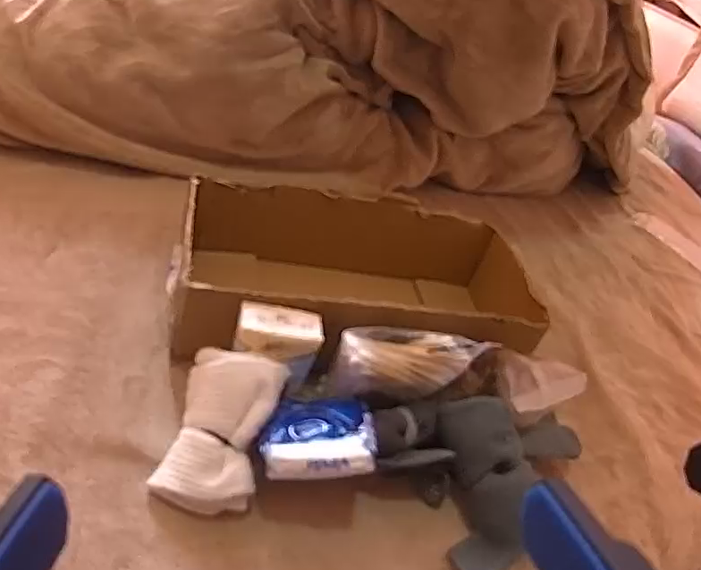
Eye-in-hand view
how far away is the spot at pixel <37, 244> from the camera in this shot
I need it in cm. 38.3cm
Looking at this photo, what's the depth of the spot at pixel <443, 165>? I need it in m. 0.613m
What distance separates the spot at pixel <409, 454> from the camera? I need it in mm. 311mm
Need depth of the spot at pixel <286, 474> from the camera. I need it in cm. 25.4cm
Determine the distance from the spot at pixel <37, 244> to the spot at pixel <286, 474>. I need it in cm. 28.2cm
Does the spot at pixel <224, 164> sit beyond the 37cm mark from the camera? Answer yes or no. yes
